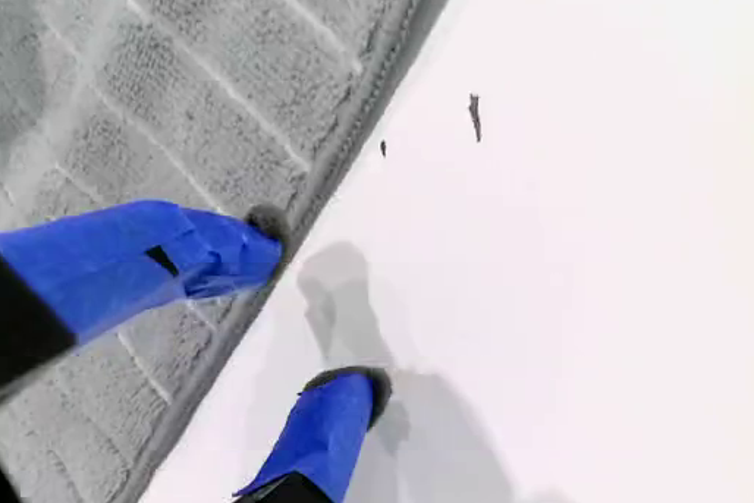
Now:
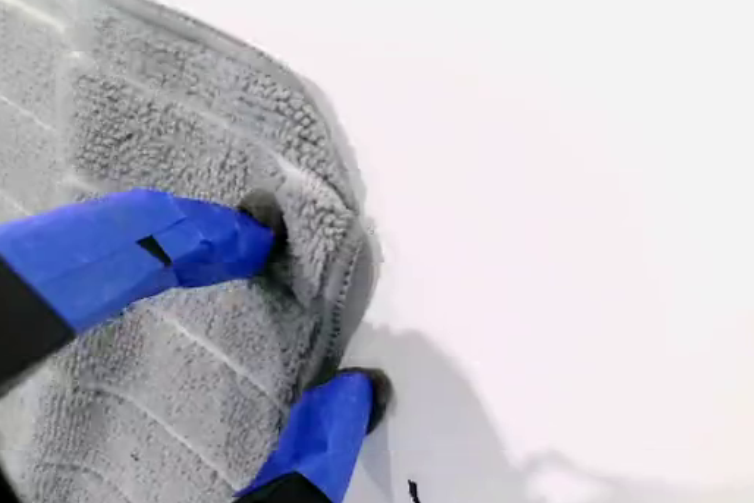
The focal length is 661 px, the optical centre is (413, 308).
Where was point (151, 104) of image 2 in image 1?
out of view
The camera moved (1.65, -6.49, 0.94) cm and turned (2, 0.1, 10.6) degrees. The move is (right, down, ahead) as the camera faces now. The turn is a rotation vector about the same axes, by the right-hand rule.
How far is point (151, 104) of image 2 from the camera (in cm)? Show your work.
Same point in image 1: out of view, so can't triangulate
Depth ~ 16.5 cm
